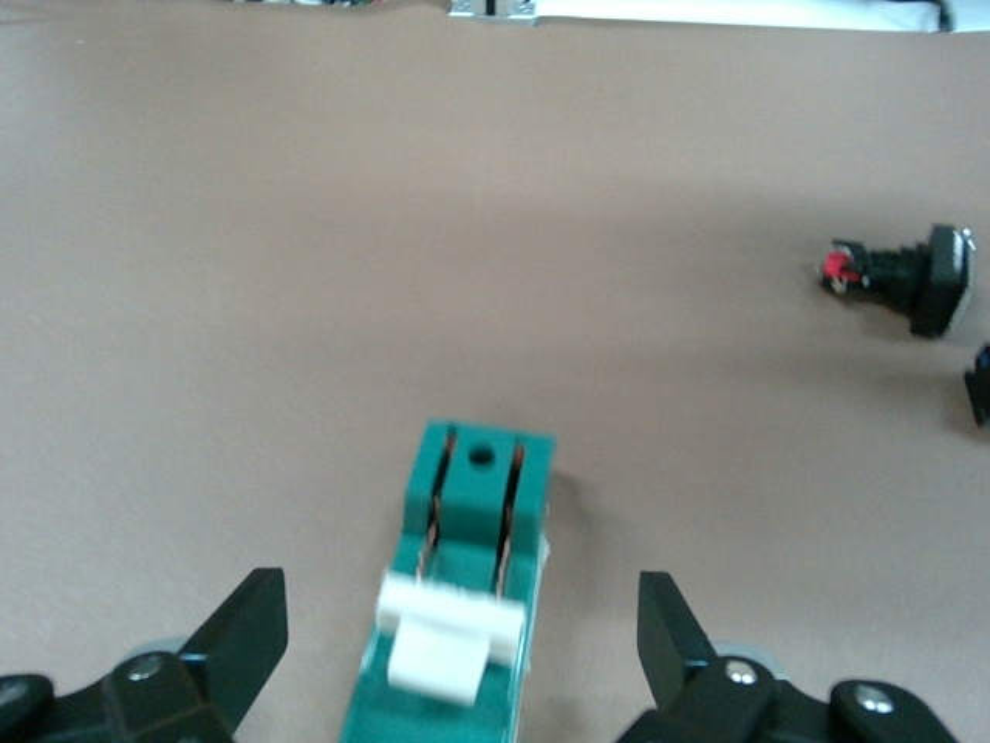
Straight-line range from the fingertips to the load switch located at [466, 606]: 0.01 m.
